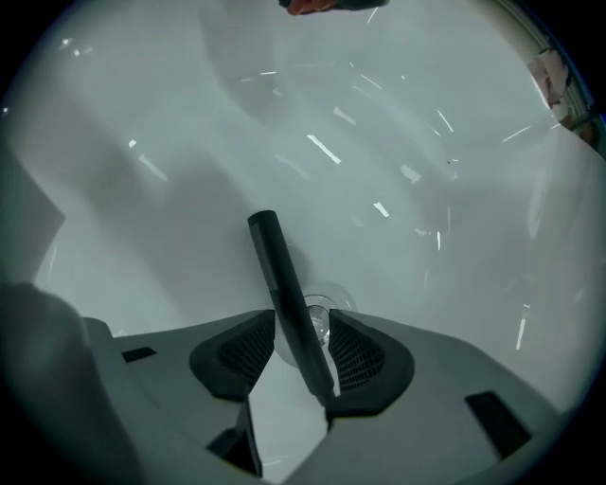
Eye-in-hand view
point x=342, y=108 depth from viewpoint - 24.9cm.
